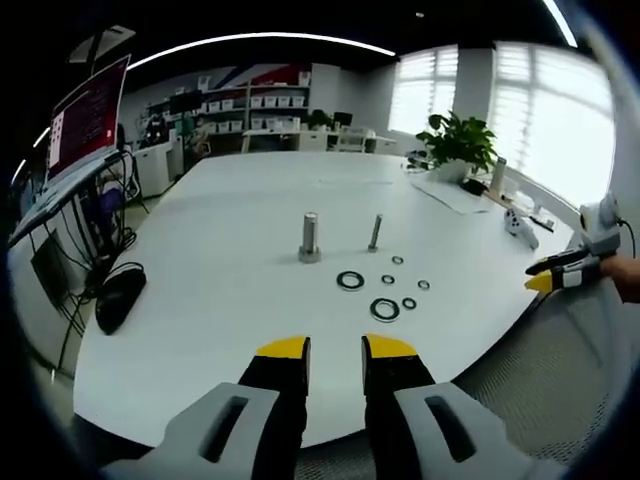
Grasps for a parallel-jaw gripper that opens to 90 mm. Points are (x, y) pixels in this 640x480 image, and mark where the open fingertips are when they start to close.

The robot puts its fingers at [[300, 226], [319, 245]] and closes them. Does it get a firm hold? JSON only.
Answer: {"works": true}

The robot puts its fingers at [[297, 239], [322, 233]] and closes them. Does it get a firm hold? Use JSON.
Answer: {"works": true}

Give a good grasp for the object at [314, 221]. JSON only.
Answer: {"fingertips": [[294, 235], [325, 236]]}

